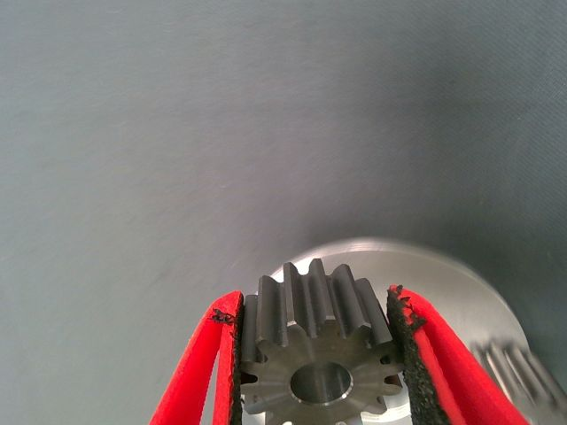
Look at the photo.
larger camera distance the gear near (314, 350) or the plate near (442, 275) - The plate
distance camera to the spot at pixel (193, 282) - 17 centimeters
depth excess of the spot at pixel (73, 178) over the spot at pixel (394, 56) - 4 centimeters
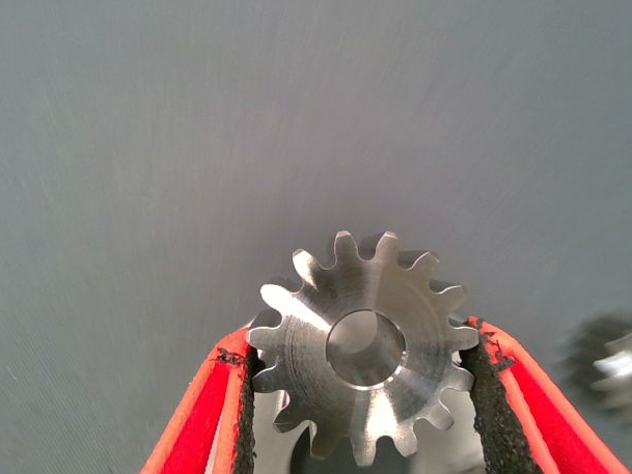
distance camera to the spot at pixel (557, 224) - 19 centimeters
